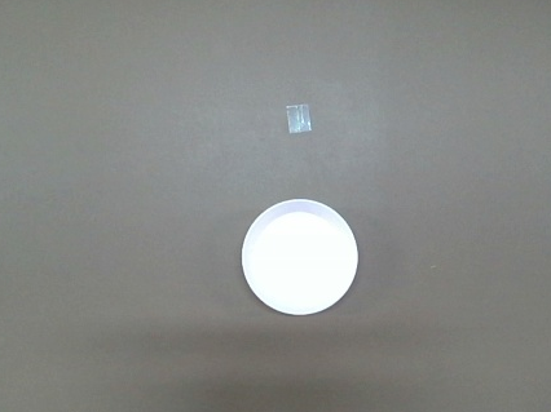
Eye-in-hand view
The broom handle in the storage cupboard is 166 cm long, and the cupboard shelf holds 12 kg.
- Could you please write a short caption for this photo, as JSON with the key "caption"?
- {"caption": "A round dish and a small shiny square piece on a plain surface"}
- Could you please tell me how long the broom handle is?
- The broom handle is 166 cm long.
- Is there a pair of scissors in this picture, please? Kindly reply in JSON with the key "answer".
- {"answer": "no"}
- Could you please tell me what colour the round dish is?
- The round dish is white.
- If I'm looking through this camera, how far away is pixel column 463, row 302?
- 55.6cm
